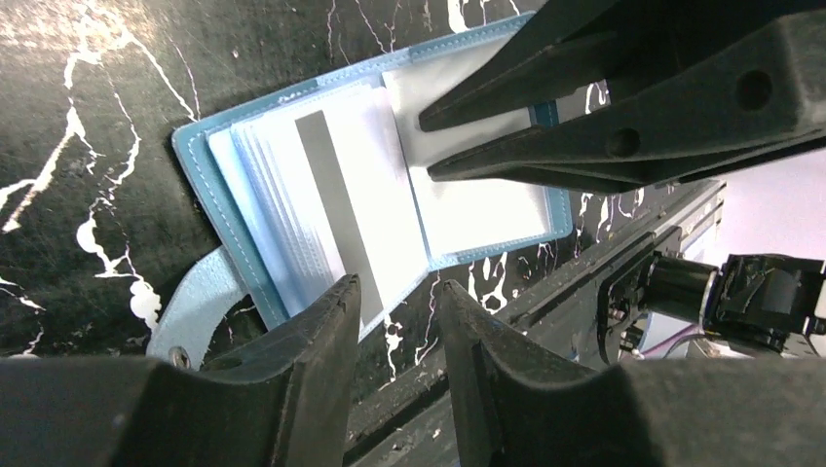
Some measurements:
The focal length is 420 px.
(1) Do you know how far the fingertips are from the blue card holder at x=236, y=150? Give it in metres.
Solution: About 0.071 m straight-line.
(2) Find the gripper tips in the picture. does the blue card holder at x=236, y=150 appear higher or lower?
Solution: The blue card holder at x=236, y=150 is higher in the picture.
